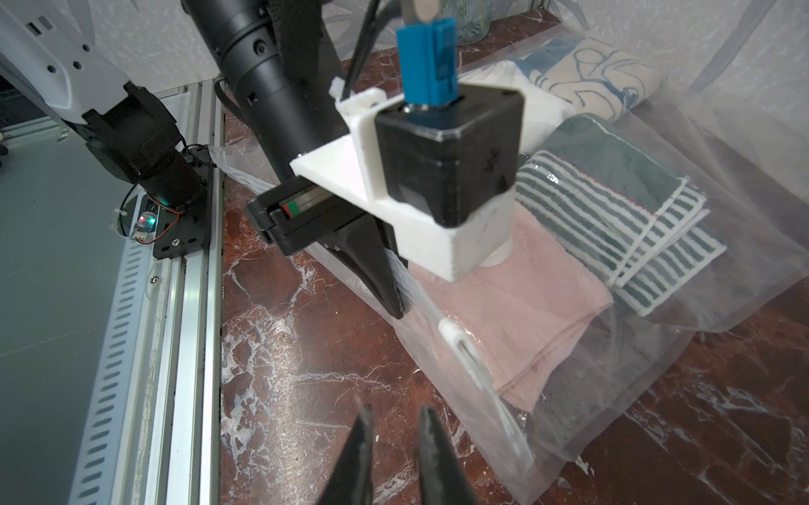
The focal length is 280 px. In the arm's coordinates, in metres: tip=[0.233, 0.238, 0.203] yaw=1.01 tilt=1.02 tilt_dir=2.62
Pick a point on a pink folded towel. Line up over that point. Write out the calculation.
Pink folded towel: pixel (525, 297)
Where the gripper would land: (411, 433)
Offset right in the image ~ 0.114 m
Offset up in the image ~ 0.106 m
Image right, in the arm's axes = (cos(yaw), sin(yaw)) = (cos(1.01), sin(1.01)) = (0.532, 0.847)
Image up, in the arm's axes = (-sin(yaw), cos(yaw)) = (-0.847, 0.532)
Move = offset right * image right + offset up * image up = 0.114 * (0.532, 0.847) + 0.106 * (-0.847, 0.532) = (-0.029, 0.153) m
New position = tip + move = (0.233, 0.238) + (-0.029, 0.153) = (0.204, 0.391) m
Length of the move = sqrt((-0.029)**2 + 0.153**2) = 0.156 m
Lined up before moving (within 0.02 m)? 0.156 >= 0.02, so no
